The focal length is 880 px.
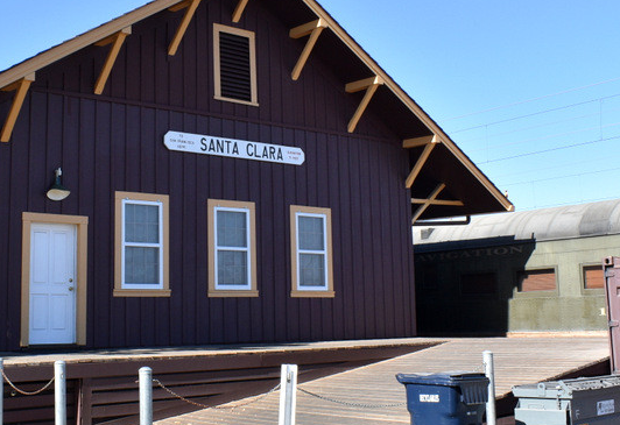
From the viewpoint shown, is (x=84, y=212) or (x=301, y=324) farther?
(x=301, y=324)

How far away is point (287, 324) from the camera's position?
1548cm

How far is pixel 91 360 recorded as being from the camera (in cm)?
1083

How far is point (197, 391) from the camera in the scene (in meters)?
12.0

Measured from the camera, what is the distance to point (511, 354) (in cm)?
1306

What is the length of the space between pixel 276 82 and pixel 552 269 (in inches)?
260

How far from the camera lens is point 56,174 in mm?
12766

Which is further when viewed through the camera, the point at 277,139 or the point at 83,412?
the point at 277,139

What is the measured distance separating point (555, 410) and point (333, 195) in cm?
757

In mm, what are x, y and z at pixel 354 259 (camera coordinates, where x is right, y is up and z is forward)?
(818, -862, 16625)

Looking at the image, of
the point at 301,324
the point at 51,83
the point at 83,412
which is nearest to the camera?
the point at 83,412

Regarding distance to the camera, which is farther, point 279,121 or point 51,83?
point 279,121

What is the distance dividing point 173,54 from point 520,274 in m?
8.52

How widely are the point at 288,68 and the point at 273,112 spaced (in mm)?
996

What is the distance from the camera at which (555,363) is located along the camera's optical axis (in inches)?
471

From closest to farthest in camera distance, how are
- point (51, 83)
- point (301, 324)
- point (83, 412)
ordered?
point (83, 412)
point (51, 83)
point (301, 324)

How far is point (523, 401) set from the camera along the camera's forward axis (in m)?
9.97

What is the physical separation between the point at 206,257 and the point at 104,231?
6.29 feet

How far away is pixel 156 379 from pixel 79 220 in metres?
2.91

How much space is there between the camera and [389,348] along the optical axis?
14.7 m

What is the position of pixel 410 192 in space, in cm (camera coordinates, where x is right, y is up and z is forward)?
(202, 41, 1814)

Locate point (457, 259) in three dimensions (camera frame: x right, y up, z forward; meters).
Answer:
(3.23, -1.02, 19.96)

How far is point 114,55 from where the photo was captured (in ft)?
43.6
